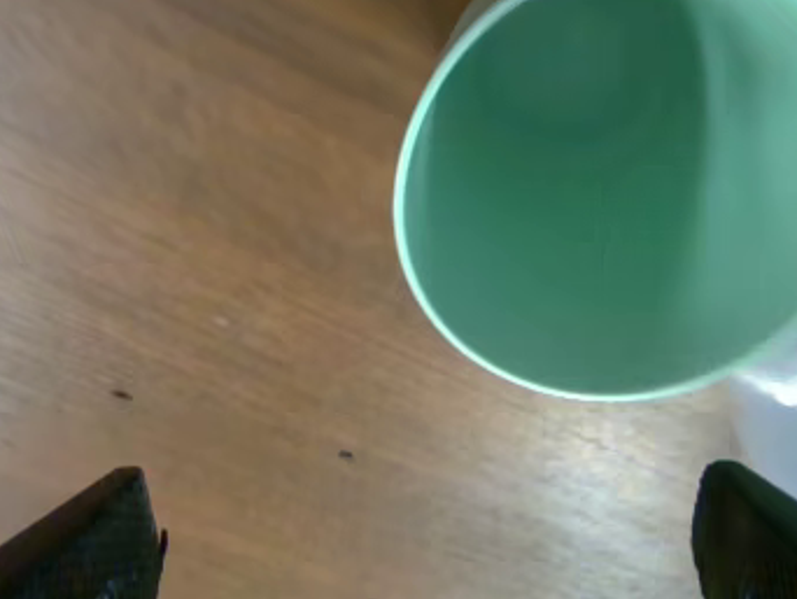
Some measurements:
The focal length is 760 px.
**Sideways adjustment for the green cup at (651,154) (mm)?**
53 mm to the right.

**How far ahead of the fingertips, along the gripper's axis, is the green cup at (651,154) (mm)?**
Roughly 102 mm.

